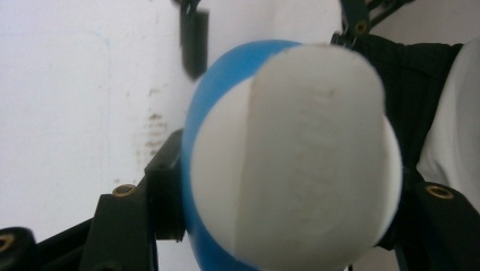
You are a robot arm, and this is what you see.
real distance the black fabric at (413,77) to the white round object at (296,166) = 43.2 centimeters
